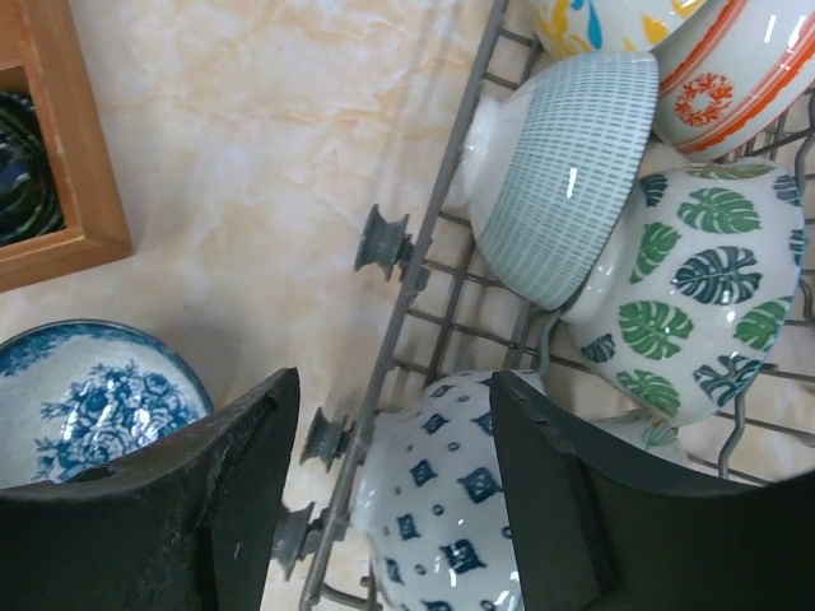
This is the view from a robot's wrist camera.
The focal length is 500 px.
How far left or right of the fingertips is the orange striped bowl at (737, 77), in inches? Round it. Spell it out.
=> Right by six inches
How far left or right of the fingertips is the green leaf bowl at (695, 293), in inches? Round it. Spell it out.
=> Right by four inches
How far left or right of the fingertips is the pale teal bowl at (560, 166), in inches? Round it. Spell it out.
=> Right by two inches
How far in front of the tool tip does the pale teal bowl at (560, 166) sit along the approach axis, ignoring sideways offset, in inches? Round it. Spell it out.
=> Three inches
